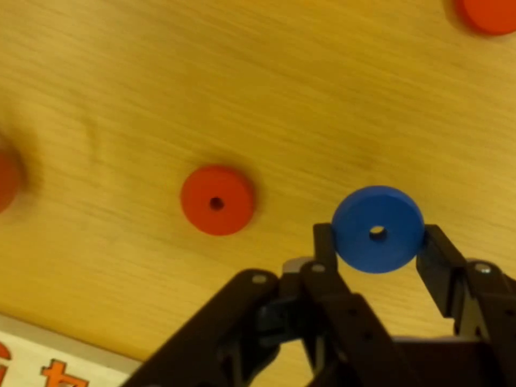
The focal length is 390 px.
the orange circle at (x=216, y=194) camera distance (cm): 19.3
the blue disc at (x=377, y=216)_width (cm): 3.5
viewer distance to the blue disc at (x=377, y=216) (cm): 15.4
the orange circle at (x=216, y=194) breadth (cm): 3.6
